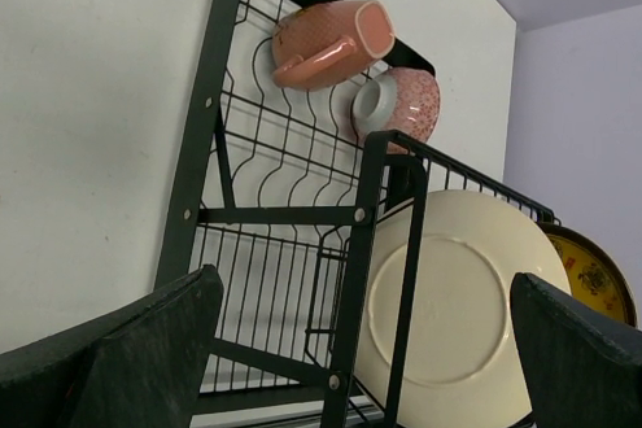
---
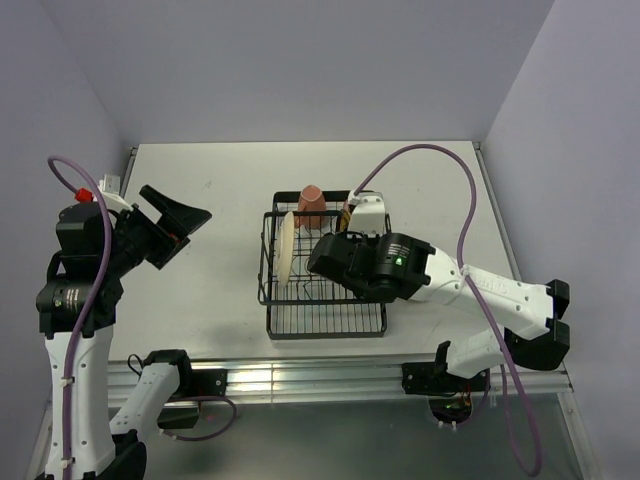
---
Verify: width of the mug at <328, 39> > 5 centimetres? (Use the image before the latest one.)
yes
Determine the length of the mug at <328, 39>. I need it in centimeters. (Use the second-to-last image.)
12 centimetres
